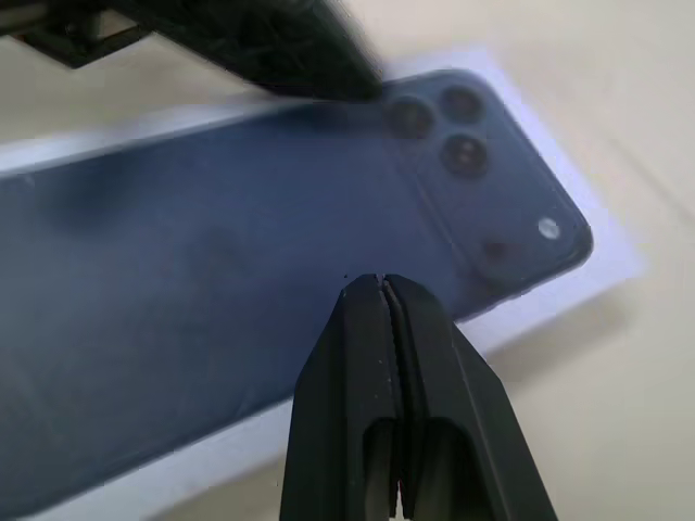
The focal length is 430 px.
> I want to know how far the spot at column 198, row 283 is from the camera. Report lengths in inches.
4.0 in
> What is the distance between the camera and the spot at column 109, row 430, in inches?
3.4 in
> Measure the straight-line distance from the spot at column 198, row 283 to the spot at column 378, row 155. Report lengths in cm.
6.6 cm
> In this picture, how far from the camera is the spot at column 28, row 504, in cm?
7.9 cm
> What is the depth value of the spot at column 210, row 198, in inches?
4.4 in
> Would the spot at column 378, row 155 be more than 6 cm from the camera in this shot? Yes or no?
Yes
